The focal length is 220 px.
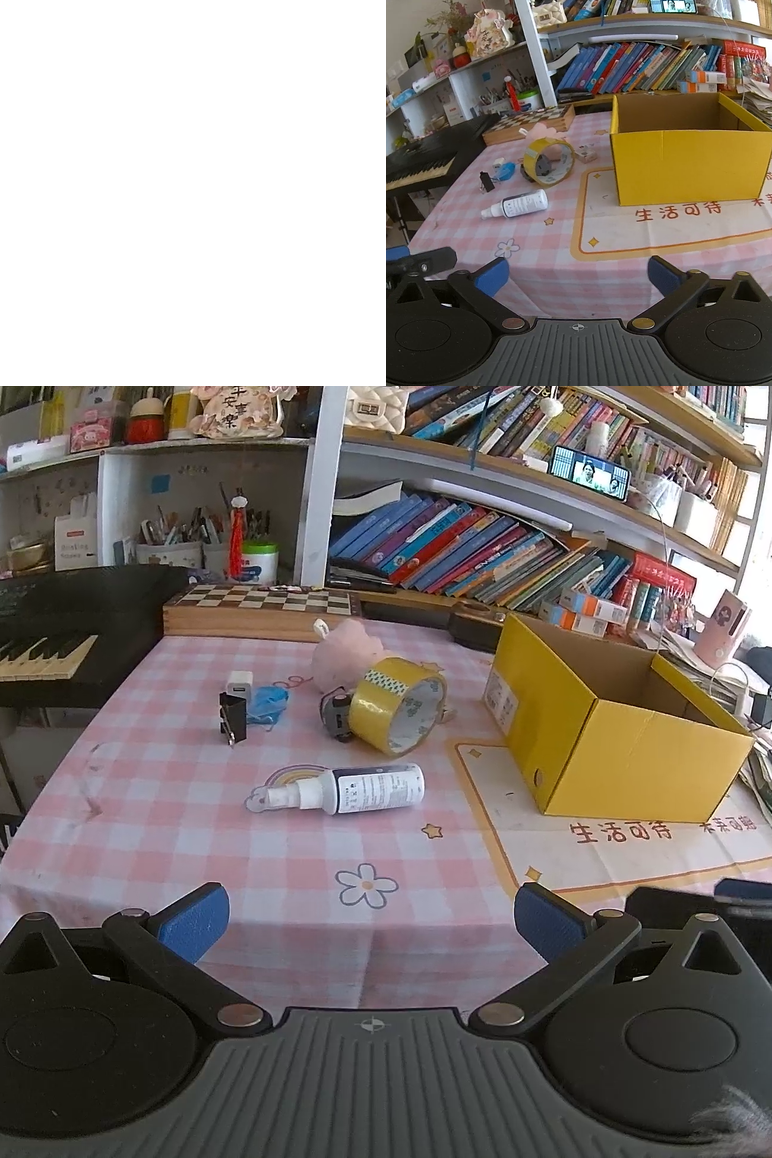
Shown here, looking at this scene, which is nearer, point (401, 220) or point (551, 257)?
point (551, 257)

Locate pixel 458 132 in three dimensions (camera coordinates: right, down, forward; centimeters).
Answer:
(-48.2, -25.1, 77.6)

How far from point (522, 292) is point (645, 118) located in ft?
1.352

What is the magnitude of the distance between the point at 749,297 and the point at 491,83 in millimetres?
1204

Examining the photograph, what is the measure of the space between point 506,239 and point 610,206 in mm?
172

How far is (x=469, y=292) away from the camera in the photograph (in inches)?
2.61

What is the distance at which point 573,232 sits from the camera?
313mm

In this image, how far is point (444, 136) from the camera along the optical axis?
792 millimetres

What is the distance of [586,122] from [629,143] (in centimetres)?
43.7

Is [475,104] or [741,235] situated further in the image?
[475,104]

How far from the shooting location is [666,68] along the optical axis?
66.4 cm

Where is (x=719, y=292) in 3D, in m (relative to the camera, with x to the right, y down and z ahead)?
(0.055, 0.038, 0.068)

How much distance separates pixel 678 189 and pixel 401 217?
4.820 feet

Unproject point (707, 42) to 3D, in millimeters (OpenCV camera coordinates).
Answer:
(493, -595, 606)

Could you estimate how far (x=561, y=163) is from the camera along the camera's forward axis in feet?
1.477

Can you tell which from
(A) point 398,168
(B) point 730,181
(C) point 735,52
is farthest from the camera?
(A) point 398,168

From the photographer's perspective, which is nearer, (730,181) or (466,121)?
(730,181)

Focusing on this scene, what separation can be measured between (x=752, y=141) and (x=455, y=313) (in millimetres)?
337

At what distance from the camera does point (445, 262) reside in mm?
148

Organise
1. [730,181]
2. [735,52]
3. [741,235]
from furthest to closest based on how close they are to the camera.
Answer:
[735,52] > [730,181] > [741,235]

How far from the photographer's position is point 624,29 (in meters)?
0.661

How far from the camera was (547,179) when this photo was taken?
16.85 inches

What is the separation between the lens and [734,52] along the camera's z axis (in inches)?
22.02
